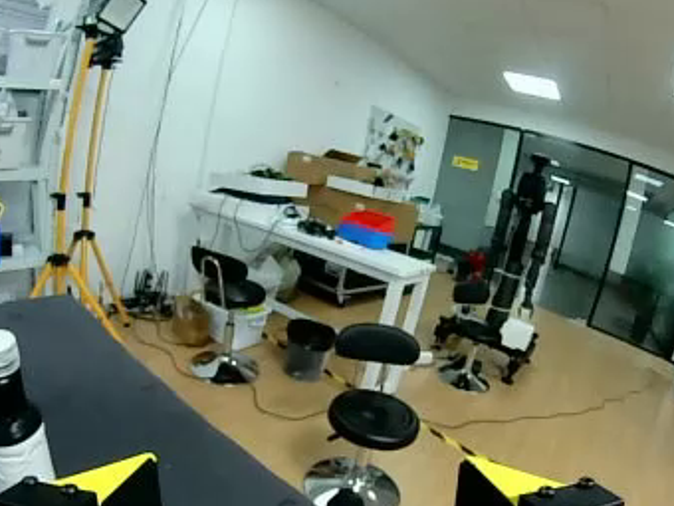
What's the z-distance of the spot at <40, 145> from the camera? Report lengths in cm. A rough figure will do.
It's 171 cm away.
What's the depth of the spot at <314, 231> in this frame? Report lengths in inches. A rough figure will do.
About 86 in from the camera.
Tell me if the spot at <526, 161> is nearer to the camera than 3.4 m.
no
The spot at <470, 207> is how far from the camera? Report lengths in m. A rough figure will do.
The spot at <470, 207> sits about 5.25 m away.
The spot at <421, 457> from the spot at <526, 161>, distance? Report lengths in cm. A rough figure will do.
approx 427 cm
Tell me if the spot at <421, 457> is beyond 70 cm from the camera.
yes
